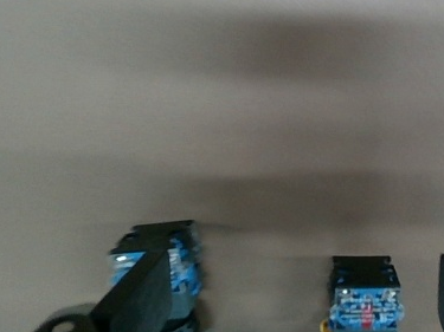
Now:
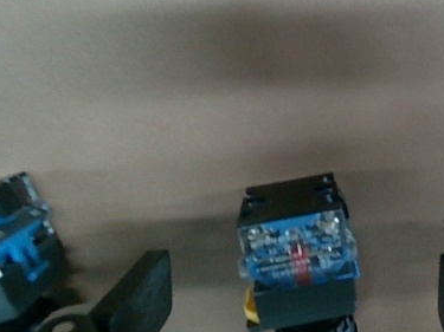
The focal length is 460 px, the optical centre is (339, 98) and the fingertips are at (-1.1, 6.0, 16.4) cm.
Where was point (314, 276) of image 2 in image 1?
[374, 326]
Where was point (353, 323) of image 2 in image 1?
out of view
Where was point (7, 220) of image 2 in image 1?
[187, 254]
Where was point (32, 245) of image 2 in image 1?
[194, 269]
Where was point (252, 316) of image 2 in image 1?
out of view
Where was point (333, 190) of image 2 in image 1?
[392, 271]
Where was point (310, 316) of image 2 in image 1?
out of view
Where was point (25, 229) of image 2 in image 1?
[193, 260]
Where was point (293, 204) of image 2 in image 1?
[368, 279]
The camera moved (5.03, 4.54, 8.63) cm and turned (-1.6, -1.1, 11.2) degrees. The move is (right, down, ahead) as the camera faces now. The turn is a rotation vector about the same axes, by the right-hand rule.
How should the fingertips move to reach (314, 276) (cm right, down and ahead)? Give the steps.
Match in image 1: (374, 326)
Lens distortion: small
Without the rotation = (374, 326) rotated by (1.6, 1.1, -11.2) degrees = (424, 299)
Parallax in x = 424 - 314 = 110 px
Pixels from centre = 424 - 339 = 85 px
Depth = (focal length * move right - pixels from centre * move ahead) / parallax = (460 * 5.03 - 85 * 8.63) / 110 = (2313.8 - 733.55) / 110 = 1580.25 / 110 = 14.4 cm
Right of the camera = (x - centre x) * depth / focal length = (314 - 339) * 14.4 / 460 = -0.8 cm
Down from the camera = (y - centre y) * depth / focal length = (276 - 98) * 14.4 / 460 = 5.6 cm
Offset = (right, down, depth) - fingertips = (-0.8, 5.6, 14.4) - (-1.1, 6.0, 16.4) = (0.3, -0.4, -2.0) cm
Would closing now pinch that exact spot? yes
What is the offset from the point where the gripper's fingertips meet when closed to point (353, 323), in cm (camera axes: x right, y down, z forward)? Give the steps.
Match in image 1: out of view, so can't triangulate
Depth by eye ~ 15.8 cm
Right of the camera = (x - centre x) * depth / focal length = (353 - 339) * 15.8 / 460 = 0.5 cm
Down from the camera = (y - centre y) * depth / focal length = (323 - 98) * 15.8 / 460 = 7.7 cm
Offset = (right, down, depth) - fingertips = (0.5, 7.7, 15.8) - (-1.1, 6.0, 16.4) = (1.6, 1.7, -0.6) cm
Would closing now pinch that exact spot? maybe
